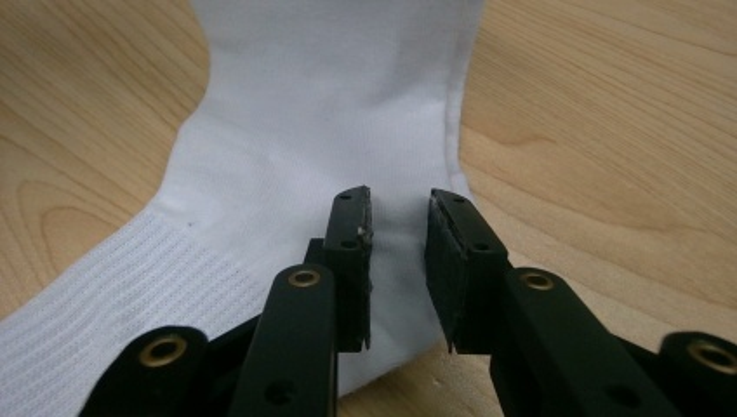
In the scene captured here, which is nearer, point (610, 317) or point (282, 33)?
point (610, 317)

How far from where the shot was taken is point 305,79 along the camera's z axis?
140 mm

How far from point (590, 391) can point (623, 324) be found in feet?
0.24

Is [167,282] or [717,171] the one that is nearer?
[167,282]

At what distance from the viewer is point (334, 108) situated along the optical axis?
0.443 ft

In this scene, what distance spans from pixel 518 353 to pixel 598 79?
0.429ft

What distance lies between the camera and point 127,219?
117mm

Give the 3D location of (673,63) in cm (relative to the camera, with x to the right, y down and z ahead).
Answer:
(12.5, -5.9, 15.3)

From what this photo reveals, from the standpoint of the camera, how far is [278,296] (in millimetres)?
64

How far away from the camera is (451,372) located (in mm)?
98

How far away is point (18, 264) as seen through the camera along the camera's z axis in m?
0.11

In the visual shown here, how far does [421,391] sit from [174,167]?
0.337 feet

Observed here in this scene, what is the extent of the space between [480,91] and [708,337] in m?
0.11

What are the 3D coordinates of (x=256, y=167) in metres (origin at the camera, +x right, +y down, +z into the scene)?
(-0.037, -0.013, 0.124)

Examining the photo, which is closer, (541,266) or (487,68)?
(541,266)

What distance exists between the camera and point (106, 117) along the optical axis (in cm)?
13.5

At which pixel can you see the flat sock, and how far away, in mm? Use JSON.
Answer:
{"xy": [331, 105], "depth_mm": 136}

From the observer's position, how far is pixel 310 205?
0.390 feet
